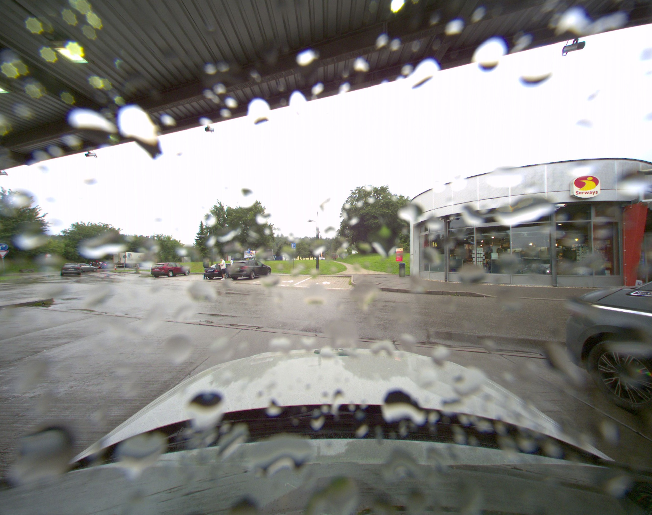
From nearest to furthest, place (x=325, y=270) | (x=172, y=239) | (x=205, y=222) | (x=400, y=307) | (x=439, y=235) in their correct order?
(x=400, y=307) → (x=439, y=235) → (x=325, y=270) → (x=205, y=222) → (x=172, y=239)

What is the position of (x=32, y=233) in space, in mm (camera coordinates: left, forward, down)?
(52108, 42621, -3906)

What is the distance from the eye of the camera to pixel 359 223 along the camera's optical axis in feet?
153

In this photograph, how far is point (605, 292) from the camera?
261 cm

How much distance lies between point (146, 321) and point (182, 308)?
5.88 feet

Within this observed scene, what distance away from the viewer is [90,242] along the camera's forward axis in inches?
2201

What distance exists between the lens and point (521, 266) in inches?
464

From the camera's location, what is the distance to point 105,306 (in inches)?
336

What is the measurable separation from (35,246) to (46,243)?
4.10 meters

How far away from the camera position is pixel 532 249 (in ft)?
74.8

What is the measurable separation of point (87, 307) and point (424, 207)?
16.3m

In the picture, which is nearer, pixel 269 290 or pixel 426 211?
pixel 269 290

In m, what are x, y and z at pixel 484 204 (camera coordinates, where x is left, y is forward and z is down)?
(-7.57, 12.03, -2.50)

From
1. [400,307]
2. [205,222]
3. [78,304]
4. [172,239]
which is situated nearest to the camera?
[400,307]

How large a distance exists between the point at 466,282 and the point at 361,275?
7.19 meters

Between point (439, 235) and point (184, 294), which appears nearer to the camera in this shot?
point (184, 294)

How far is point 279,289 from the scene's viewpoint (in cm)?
1297

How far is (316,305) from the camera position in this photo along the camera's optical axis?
7908 millimetres

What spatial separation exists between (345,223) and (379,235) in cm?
968

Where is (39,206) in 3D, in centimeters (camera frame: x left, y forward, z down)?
(4870, 4084, -814)

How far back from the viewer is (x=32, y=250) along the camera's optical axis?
141 ft

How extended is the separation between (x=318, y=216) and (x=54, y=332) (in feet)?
64.6

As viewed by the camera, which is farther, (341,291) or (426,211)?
(426,211)
